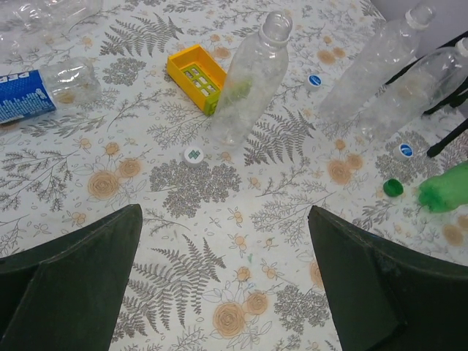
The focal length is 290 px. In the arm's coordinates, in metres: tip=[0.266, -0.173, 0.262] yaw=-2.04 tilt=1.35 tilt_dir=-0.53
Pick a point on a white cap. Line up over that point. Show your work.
White cap: pixel (192, 156)
Where the gripper would land: (180, 276)
Error right in the picture ~ 0.003 m
Error up in the picture ~ 0.163 m
Picture right, in the arm's axes = (cos(yaw), sin(yaw)) = (cos(-2.04), sin(-2.04)) = (-0.452, -0.892)
Picture up, in the arm's axes = (-sin(yaw), cos(yaw)) = (0.892, -0.452)
Move = error right * picture right + error up * picture up = 0.003 * (-0.452, -0.892) + 0.163 * (0.892, -0.452) = (0.144, -0.076) m
Goal = tip + move = (0.266, -0.173) + (0.144, -0.076) = (0.410, -0.249) m
Length of the move = sqrt(0.144**2 + (-0.076)**2) = 0.163 m
Already lined up (within 0.02 m)? 0.163 >= 0.02, so no
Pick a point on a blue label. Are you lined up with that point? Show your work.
Blue label: pixel (25, 98)
Where the gripper would land: (180, 276)
Error right in the picture ~ -0.213 m
Error up in the picture ~ 0.195 m
Picture right, in the arm's axes = (cos(yaw), sin(yaw)) = (cos(-2.04), sin(-2.04)) = (-0.452, -0.892)
Picture up, in the arm's axes = (-sin(yaw), cos(yaw)) = (0.892, -0.452)
Move = error right * picture right + error up * picture up = -0.213 * (-0.452, -0.892) + 0.195 * (0.892, -0.452) = (0.270, 0.102) m
Goal = tip + move = (0.266, -0.173) + (0.270, 0.102) = (0.536, -0.071) m
Length of the move = sqrt(0.270**2 + 0.102**2) = 0.289 m
Lined up (within 0.02 m)? 0.289 >= 0.02, so no
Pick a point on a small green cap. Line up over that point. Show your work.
Small green cap: pixel (392, 186)
Where the gripper would land: (180, 276)
Error right in the picture ~ 0.344 m
Error up in the picture ~ 0.154 m
Picture right, in the arm's axes = (cos(yaw), sin(yaw)) = (cos(-2.04), sin(-2.04)) = (-0.452, -0.892)
Picture up, in the arm's axes = (-sin(yaw), cos(yaw)) = (0.892, -0.452)
Move = error right * picture right + error up * picture up = 0.344 * (-0.452, -0.892) + 0.154 * (0.892, -0.452) = (-0.018, -0.376) m
Goal = tip + move = (0.266, -0.173) + (-0.018, -0.376) = (0.248, -0.549) m
Length of the move = sqrt((-0.018)**2 + (-0.376)**2) = 0.376 m
Already lined up (within 0.02 m)? 0.376 >= 0.02, so no
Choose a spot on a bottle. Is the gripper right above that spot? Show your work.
Bottle: pixel (259, 65)
Where the gripper would land: (180, 276)
Error right in the picture ~ 0.051 m
Error up in the picture ~ 0.193 m
Picture right, in the arm's axes = (cos(yaw), sin(yaw)) = (cos(-2.04), sin(-2.04)) = (-0.452, -0.892)
Picture up, in the arm's axes = (-sin(yaw), cos(yaw)) = (0.892, -0.452)
Move = error right * picture right + error up * picture up = 0.051 * (-0.452, -0.892) + 0.193 * (0.892, -0.452) = (0.149, -0.133) m
Goal = tip + move = (0.266, -0.173) + (0.149, -0.133) = (0.415, -0.306) m
Length of the move = sqrt(0.149**2 + (-0.133)**2) = 0.200 m
Lined up (within 0.02 m)? 0.200 >= 0.02, so no
